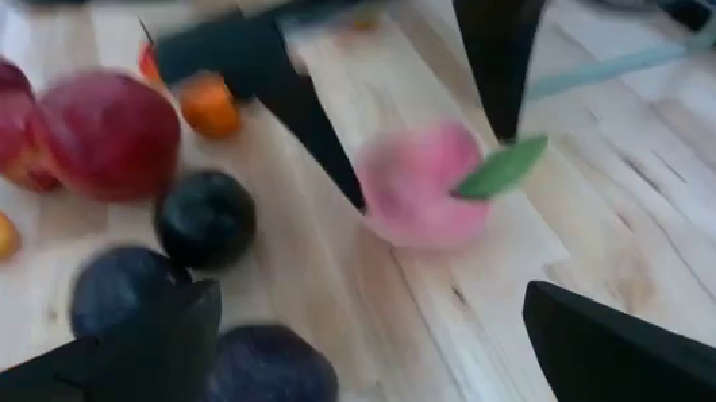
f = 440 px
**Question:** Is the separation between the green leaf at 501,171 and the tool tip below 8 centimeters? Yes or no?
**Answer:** no

